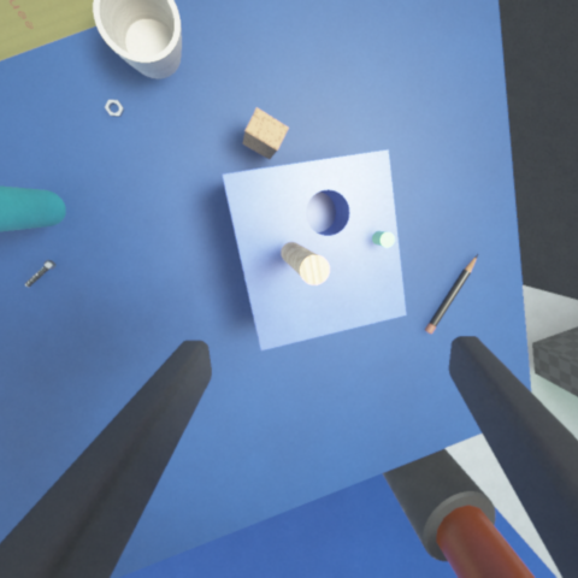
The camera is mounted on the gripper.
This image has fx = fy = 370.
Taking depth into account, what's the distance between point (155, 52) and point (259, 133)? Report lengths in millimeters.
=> 96 millimeters
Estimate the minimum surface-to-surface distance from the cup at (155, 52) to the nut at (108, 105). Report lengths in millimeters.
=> 25 millimeters
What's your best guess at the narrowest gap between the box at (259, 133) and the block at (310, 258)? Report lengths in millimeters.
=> 11 millimeters
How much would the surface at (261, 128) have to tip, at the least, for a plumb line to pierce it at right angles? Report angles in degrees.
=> 0 deg
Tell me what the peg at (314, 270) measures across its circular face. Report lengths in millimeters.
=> 14 millimeters
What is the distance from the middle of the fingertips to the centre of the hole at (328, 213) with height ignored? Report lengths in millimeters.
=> 52 millimeters
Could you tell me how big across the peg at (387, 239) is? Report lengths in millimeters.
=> 10 millimeters
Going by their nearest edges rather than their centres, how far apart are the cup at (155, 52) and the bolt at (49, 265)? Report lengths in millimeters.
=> 147 millimeters
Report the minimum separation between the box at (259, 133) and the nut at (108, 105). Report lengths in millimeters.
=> 83 millimeters
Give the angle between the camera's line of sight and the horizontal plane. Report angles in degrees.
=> 75 deg
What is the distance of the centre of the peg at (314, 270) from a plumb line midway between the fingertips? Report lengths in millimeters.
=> 17 millimeters
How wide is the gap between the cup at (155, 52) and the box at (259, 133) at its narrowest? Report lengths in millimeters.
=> 56 millimeters
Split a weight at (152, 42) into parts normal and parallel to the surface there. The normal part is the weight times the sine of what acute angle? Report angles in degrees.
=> 90 deg
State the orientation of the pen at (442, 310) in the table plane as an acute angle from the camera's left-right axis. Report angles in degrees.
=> 59 deg
